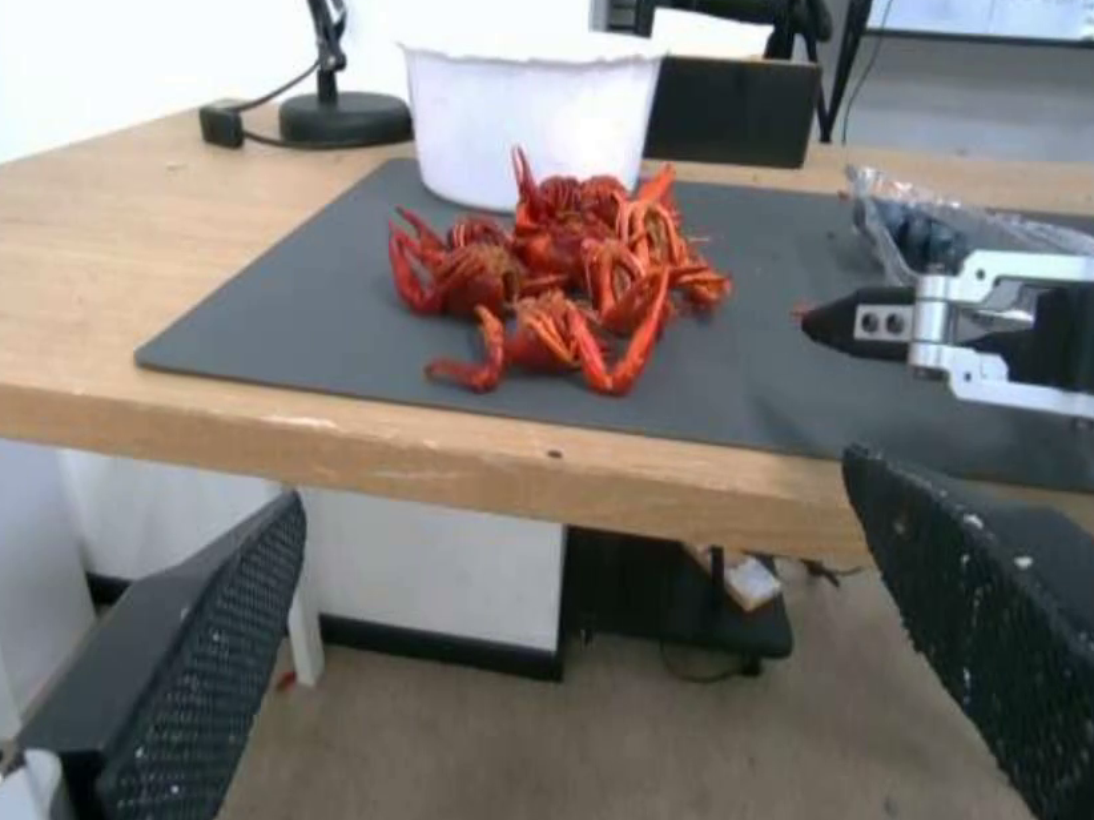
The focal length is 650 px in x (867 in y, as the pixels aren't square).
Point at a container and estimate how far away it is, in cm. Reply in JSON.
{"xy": [571, 99], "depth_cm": 46.3}
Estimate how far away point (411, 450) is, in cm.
26.5
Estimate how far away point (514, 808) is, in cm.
102.7
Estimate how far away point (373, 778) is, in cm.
106.0
